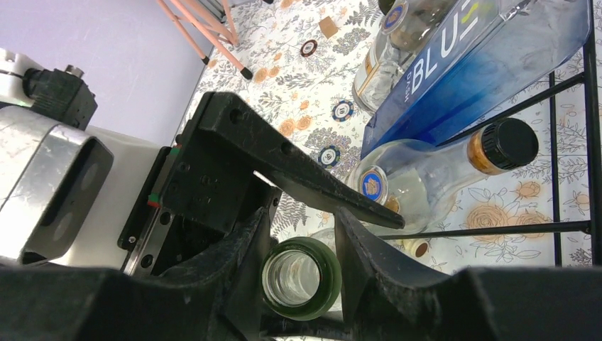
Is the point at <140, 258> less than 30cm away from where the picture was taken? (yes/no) yes
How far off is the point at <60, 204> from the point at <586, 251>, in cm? The direct distance between the point at <586, 251> and the point at <60, 204> works out to 40.4cm.
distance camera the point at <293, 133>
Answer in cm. The distance from the camera to the point at <293, 133> is 56.7cm.
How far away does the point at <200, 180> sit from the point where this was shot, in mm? Along the camera's viewing axis, the point at <200, 180> is 143mm out.
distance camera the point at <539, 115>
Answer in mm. From where the picture was taken, the point at <539, 115> is about 352mm away.
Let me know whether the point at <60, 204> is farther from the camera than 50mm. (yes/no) yes
